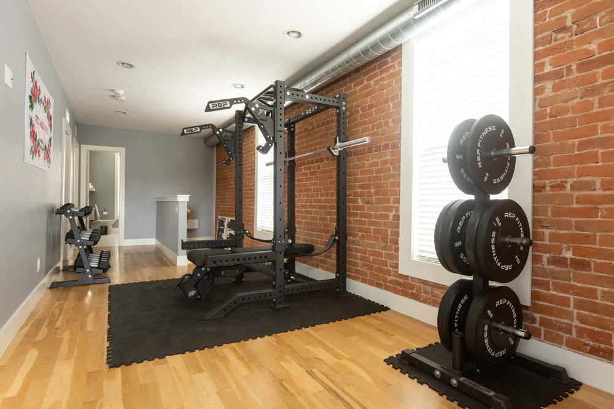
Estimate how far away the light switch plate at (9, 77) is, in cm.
233.4
